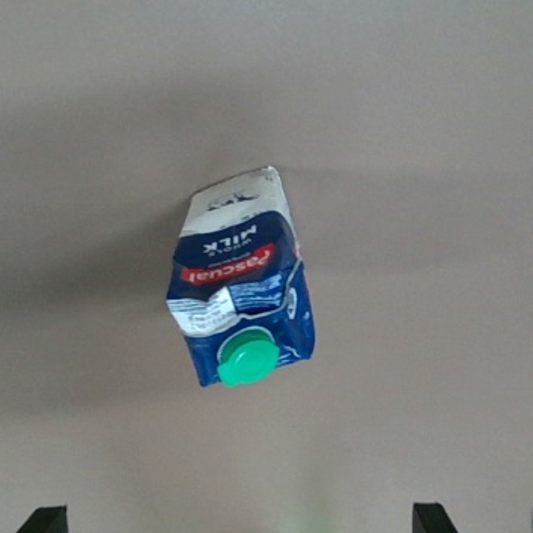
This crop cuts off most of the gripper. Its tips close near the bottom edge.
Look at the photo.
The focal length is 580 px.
What is the projected distance from the fingertips to the green cap along the approach direction? (in mm)

Around 154 millimetres.

Measured only along the gripper's pointing direction, how far away from the fingertips is the dark blue milk carton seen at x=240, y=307? (in mm)

Around 149 millimetres.

how far is the green cap off the gripper line vertically in the hand cam
(in mm)

Up by 15 millimetres.

Which direction and how far sideways to align the fingertips with the dark blue milk carton? (in mm)

Left by 8 millimetres.

